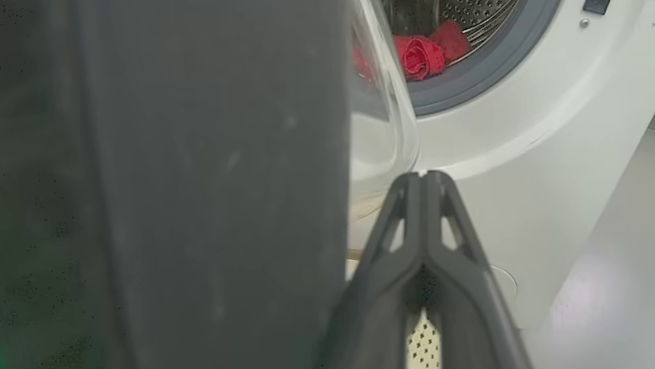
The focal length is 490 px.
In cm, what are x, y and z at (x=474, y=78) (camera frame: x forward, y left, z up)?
(45.5, -14.2, 10.3)

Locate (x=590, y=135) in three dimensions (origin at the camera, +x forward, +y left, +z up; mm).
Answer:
(448, -260, 47)

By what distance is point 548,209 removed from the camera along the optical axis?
0.511 metres

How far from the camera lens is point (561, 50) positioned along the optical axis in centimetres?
42.2

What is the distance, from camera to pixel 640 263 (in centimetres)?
81.6

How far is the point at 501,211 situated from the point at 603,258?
1.420ft

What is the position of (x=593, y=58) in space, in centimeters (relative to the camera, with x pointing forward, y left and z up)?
(41.8, -24.9, 11.7)

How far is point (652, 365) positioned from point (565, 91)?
1.565 feet

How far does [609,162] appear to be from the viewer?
46.2 cm

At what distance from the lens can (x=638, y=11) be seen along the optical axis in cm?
37.3

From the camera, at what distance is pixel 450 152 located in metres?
0.510

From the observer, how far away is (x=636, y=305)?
0.738 metres

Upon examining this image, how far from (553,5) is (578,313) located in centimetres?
52.2

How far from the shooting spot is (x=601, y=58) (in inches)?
16.34

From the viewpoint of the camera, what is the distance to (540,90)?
44.8 cm
